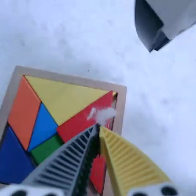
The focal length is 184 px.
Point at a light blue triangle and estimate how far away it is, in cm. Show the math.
Location: (42, 127)
Edges: (33, 126), (55, 133)
Size in pixels = sqrt((55 - 33)^2 + (133 - 126)^2) = 23 px
Actual size: about 2.1 cm
Distance from the camera = focal length * actual size / size in pixels = 184 * 2.1 / 23 = 16.8 cm
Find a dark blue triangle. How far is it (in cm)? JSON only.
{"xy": [10, 161], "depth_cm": 16.2}
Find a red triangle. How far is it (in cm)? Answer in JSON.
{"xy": [81, 123], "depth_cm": 18.0}
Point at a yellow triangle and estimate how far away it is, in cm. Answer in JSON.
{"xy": [67, 98], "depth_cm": 18.7}
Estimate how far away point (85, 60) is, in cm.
21.4
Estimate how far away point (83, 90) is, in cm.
19.2
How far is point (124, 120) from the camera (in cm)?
19.6
